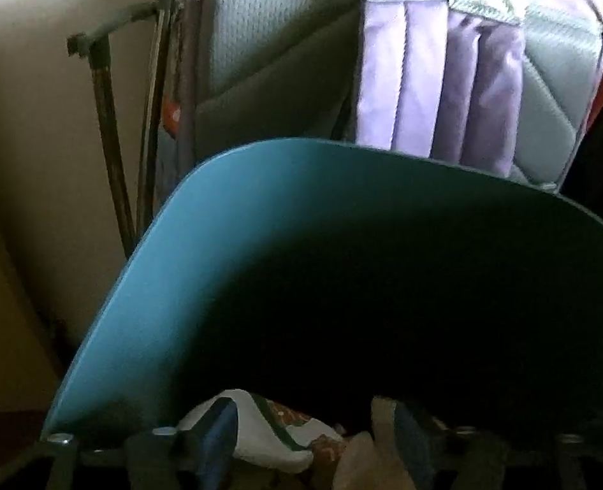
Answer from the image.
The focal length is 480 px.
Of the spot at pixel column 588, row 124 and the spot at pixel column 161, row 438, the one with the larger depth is the spot at pixel column 588, row 124.
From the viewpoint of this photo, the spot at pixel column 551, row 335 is 246mm away.
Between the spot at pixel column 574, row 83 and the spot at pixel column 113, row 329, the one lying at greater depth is the spot at pixel column 574, row 83.
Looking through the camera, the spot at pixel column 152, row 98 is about 452mm away.
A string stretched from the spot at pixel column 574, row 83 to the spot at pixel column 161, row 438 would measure 337mm.
